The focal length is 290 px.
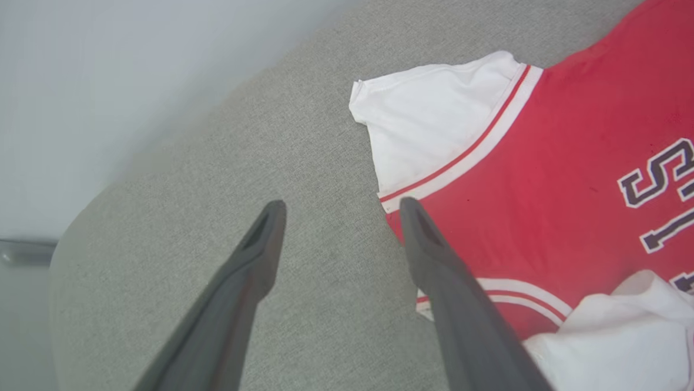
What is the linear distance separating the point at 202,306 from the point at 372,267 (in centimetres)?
17.4

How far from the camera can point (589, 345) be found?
164 millimetres

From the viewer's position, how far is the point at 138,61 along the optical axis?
0.421 m

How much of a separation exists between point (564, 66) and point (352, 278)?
0.253m

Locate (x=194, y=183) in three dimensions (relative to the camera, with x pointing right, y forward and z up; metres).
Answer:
(-0.162, 0.311, 0.013)

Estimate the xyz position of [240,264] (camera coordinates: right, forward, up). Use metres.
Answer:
(-0.028, 0.079, -0.019)

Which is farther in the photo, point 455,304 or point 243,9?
point 243,9

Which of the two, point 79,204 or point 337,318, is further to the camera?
point 79,204

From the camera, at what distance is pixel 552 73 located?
23.1 centimetres

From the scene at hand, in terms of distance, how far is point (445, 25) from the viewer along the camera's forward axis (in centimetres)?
27.7

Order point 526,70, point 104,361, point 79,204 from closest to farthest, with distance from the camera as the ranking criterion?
point 526,70 → point 104,361 → point 79,204

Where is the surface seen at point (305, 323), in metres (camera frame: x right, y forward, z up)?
(-0.032, 0.232, -0.101)

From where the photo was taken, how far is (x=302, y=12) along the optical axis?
471 mm

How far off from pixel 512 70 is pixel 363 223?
0.183 metres

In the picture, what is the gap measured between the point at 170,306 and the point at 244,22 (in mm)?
412

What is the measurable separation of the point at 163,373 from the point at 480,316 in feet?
0.211

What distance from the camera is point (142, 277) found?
293 millimetres

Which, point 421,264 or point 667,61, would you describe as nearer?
point 421,264

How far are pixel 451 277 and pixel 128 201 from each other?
386mm

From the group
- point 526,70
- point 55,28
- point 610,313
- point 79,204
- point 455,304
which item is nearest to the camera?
point 455,304

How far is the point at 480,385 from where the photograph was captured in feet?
0.175

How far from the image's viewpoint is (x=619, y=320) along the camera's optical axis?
167 millimetres

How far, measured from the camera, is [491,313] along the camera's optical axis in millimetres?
62
